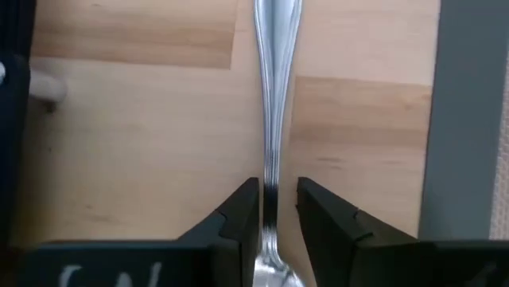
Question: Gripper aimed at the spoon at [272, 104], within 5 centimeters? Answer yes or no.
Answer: Yes

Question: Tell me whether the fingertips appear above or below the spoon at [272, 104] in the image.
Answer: Below

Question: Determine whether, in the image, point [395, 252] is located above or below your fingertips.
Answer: Below

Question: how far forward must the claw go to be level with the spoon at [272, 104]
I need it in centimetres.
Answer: 1.2 centimeters

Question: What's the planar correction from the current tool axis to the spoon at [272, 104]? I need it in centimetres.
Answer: 0.4 centimeters left, then 3.4 centimeters up

